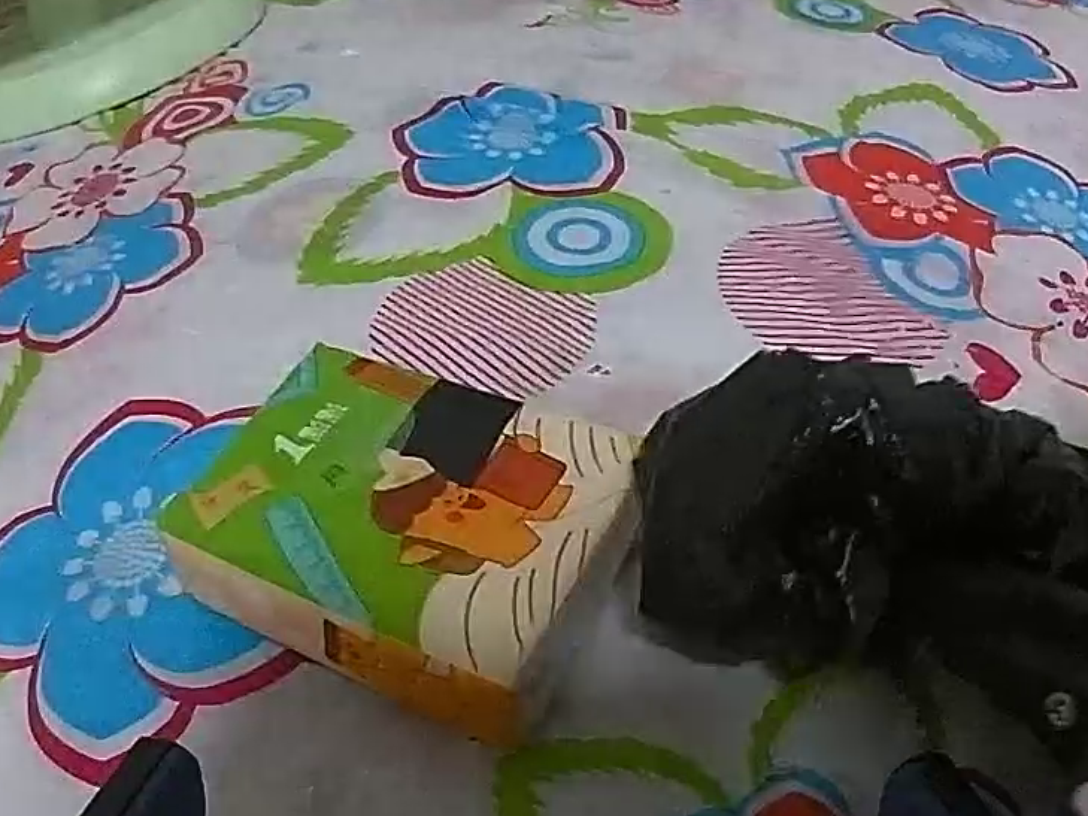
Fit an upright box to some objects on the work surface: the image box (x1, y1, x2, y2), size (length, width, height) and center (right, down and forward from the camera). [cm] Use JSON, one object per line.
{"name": "green cardboard box", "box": [157, 345, 637, 746], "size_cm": [7.2, 5.3, 2.7], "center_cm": [-2.3, 2.3, 15.7]}

